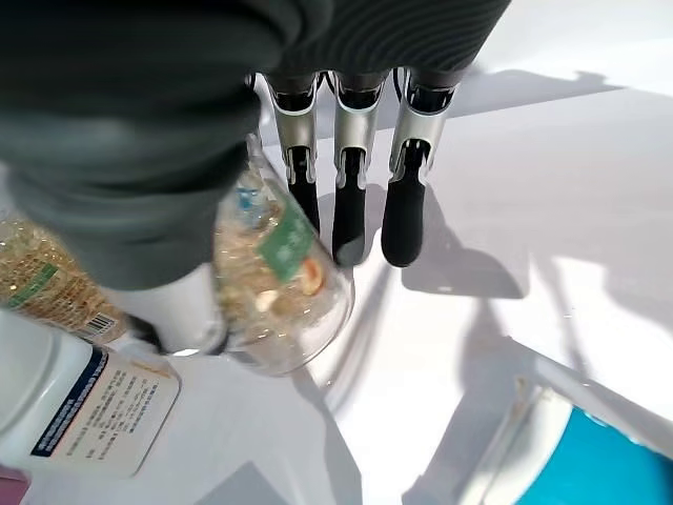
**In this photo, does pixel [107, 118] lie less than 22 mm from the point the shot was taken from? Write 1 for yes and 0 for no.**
0

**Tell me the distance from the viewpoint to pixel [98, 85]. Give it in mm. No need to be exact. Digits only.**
40

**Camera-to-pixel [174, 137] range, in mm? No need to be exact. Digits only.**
47

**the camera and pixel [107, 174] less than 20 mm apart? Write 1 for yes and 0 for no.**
0

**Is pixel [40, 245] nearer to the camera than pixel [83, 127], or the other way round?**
pixel [83, 127]

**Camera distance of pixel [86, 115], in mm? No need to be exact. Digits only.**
40

